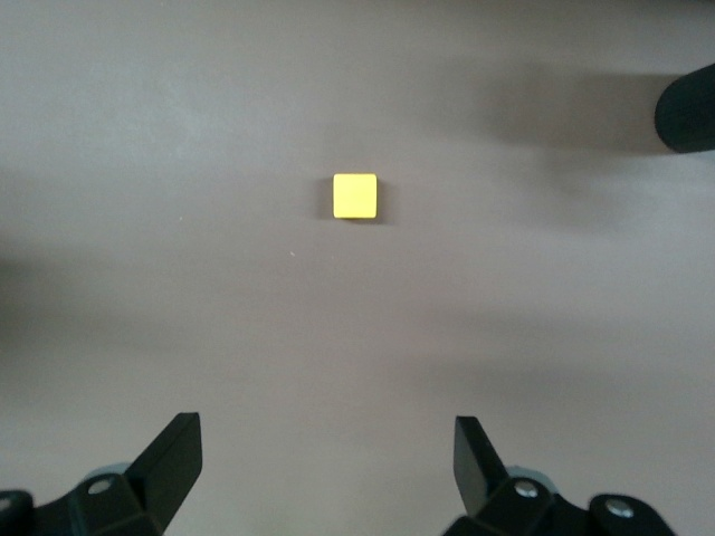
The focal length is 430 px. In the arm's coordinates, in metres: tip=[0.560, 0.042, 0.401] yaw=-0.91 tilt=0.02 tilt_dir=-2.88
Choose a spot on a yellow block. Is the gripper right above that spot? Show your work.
Yellow block: at (353, 189)
Where the gripper would land: (351, 274)
Offset right in the picture ~ 0.004 m
Offset up in the picture ~ 0.108 m
Picture right, in the arm's axes = (cos(yaw), sin(yaw)) = (cos(-0.91), sin(-0.91)) = (0.614, -0.790)
Picture up, in the arm's axes = (-sin(yaw), cos(yaw)) = (0.790, 0.614)
Move = offset right * picture right + offset up * picture up = 0.004 * (0.614, -0.790) + 0.108 * (0.790, 0.614) = (0.088, 0.063) m
Goal = tip + move = (0.560, 0.042) + (0.088, 0.063) = (0.648, 0.105) m
Length of the move = sqrt(0.088**2 + 0.063**2) = 0.108 m
Lined up (within 0.02 m)? 0.108 >= 0.02, so no
